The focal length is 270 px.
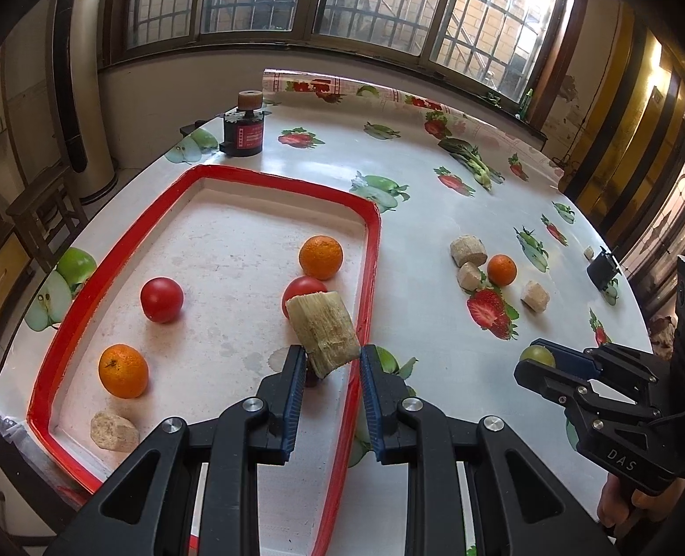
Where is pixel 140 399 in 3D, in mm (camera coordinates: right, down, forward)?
(-130, 79, 126)

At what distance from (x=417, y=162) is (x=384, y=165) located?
0.082 m

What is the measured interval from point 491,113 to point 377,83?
60.5 centimetres

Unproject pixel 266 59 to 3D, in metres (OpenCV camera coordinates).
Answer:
(-0.363, -1.093, 0.986)

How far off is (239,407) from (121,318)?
0.519 feet

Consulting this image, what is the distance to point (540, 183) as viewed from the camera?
608mm

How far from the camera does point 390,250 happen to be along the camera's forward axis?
0.880 feet

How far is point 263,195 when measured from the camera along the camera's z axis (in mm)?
272

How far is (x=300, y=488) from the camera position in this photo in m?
0.122

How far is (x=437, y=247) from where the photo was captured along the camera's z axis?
0.289 m

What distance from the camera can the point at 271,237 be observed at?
0.790ft

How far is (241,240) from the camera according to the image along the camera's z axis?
9.09 inches

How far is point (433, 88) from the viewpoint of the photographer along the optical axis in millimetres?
1036

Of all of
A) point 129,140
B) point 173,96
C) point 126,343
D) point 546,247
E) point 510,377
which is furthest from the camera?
point 129,140

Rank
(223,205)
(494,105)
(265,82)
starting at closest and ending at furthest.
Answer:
(223,205) → (265,82) → (494,105)

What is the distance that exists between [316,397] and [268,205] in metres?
0.197

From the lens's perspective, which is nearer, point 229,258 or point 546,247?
point 229,258

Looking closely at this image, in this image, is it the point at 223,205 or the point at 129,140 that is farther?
the point at 129,140

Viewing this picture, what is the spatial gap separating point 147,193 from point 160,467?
29.1cm

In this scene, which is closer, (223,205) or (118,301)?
(118,301)

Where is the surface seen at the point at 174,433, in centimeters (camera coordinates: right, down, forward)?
(-5.0, 4.7, 6.0)

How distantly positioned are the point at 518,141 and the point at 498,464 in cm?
79.1

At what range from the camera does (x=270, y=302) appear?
0.198m
